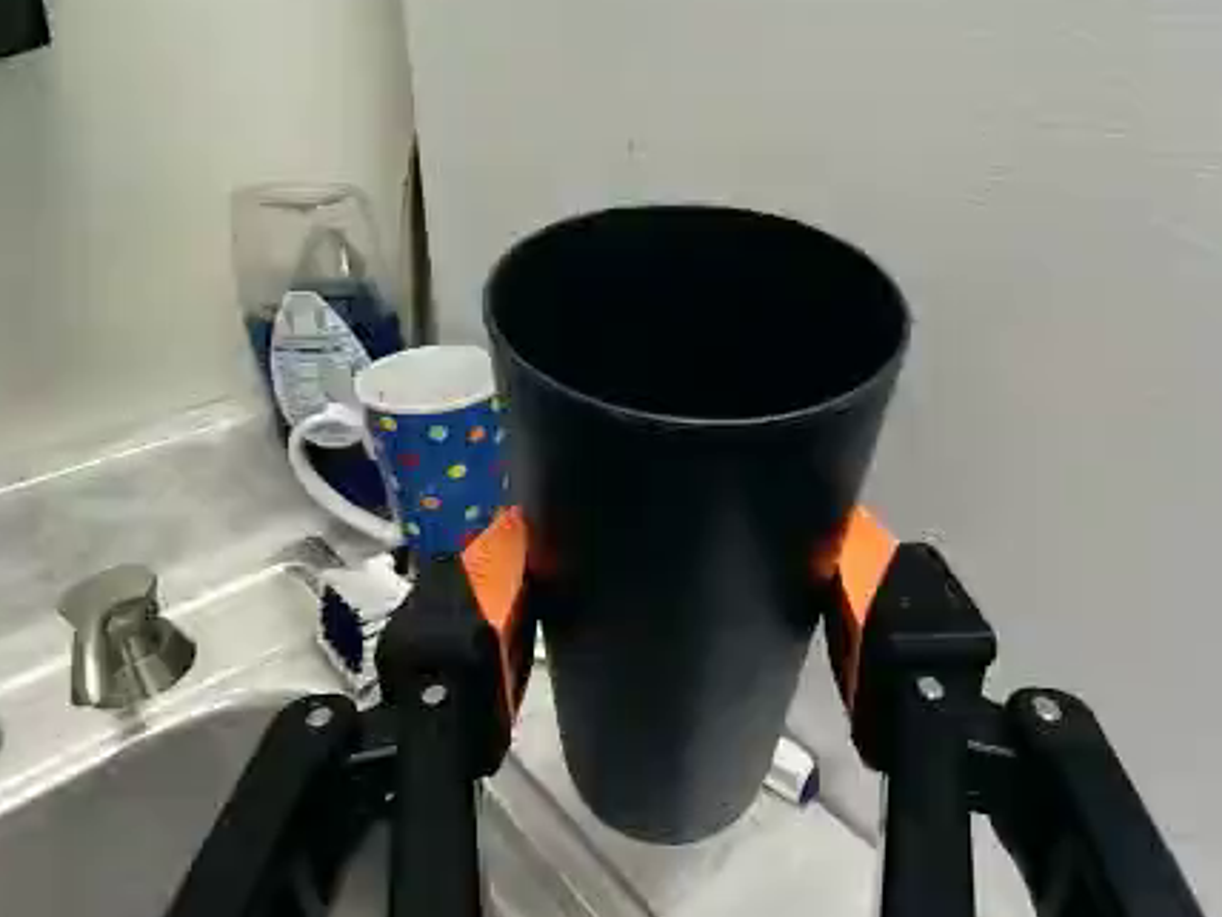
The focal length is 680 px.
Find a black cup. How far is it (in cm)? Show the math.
Pixel: (695, 355)
Edge pixels: (563, 738), (730, 209)
Size in the image = sqrt((730 - 563)^2 + (738 - 209)^2) = 555 px
Actual size ≈ 14.2 cm
Distance = focal length * actual size / size in the image = 680 * 14.2 / 555 = 17.4 cm
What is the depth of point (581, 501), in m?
0.119
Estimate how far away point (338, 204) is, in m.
0.407
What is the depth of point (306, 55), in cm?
42.2
